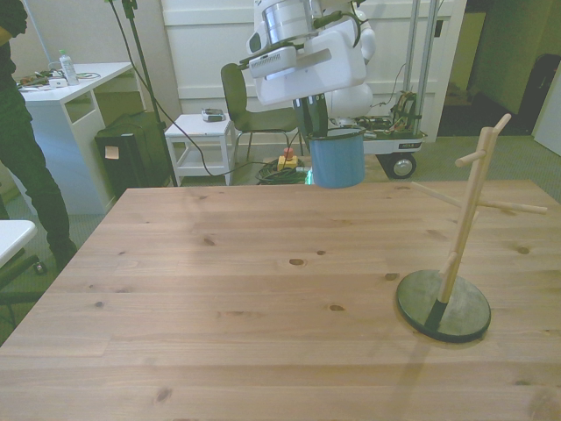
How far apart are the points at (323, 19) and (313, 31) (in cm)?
2.0
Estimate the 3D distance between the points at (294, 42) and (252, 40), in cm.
8.5
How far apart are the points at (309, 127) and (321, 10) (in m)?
0.16
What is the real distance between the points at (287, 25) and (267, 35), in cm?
4.2
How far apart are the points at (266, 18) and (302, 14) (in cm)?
5.6
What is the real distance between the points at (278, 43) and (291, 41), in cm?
2.4
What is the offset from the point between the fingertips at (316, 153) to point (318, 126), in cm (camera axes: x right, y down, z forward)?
0.2, -3.7, -2.4
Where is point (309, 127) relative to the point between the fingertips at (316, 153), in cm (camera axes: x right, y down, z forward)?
-1.2, -3.6, -2.3
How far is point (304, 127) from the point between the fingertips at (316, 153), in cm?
4.5
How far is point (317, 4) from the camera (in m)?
0.47
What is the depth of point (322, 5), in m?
0.48
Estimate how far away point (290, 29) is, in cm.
46.9
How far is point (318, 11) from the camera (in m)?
0.47
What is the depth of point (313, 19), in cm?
46.9
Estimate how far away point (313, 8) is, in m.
0.47
